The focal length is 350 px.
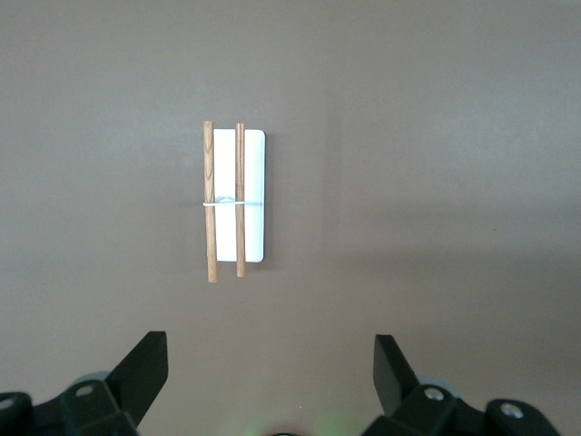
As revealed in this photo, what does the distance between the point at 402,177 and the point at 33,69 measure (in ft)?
2.269

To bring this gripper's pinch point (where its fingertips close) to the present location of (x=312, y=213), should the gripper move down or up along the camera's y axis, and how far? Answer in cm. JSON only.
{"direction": "up", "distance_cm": 7.7}

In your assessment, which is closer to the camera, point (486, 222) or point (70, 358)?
point (486, 222)

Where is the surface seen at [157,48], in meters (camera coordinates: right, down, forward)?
(-0.239, -0.305, 0.615)

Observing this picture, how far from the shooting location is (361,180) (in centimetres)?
63.6

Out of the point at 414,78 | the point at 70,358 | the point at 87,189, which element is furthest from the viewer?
the point at 70,358

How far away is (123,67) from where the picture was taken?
2.039 ft

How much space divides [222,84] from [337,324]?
491 millimetres

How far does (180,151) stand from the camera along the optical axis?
64.1 cm

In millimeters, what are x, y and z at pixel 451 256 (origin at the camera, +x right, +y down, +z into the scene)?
(294, 64, 651)

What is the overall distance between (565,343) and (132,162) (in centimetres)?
88.6

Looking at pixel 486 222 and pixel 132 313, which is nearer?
pixel 486 222

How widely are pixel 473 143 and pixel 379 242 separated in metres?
0.241

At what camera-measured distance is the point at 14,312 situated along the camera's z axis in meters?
0.697

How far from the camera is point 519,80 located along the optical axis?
60.2 centimetres

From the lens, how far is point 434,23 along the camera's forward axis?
1.947 feet

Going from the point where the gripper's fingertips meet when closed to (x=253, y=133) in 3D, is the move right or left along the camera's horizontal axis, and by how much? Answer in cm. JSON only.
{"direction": "left", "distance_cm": 6.0}

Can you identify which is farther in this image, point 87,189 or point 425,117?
point 87,189

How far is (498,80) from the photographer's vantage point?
0.603 meters

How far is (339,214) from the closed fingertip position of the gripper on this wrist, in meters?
0.498

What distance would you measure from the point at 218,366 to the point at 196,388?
0.067m

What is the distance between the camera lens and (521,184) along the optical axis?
62.7 cm

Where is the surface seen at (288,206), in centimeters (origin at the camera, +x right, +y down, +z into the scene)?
(-0.9, -2.8, 64.8)

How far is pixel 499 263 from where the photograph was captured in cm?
65.0

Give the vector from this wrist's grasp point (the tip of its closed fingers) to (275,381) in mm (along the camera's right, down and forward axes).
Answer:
(-25, 257, 536)

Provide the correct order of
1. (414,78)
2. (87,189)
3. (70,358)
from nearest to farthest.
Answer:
(414,78), (87,189), (70,358)

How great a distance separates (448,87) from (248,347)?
1.988 feet
